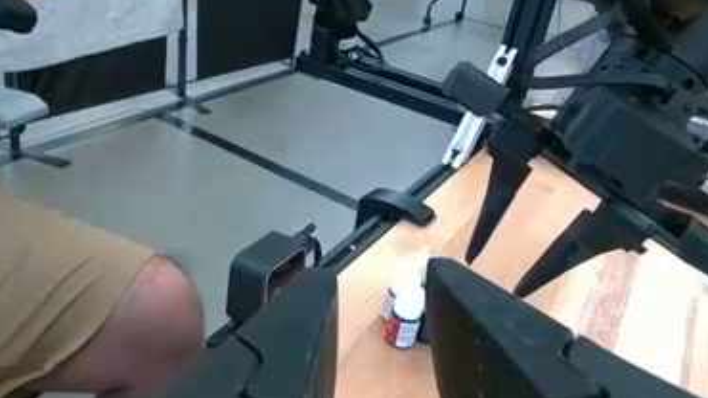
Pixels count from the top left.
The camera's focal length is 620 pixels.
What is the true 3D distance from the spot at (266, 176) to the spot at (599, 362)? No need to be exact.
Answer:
2.2 metres
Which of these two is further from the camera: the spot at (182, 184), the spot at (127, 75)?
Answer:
The spot at (127, 75)
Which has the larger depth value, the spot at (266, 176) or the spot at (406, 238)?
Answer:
The spot at (266, 176)
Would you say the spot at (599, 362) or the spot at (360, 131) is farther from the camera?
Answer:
The spot at (360, 131)
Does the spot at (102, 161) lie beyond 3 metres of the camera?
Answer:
No
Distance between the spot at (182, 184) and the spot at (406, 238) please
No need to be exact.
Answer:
1.7 metres
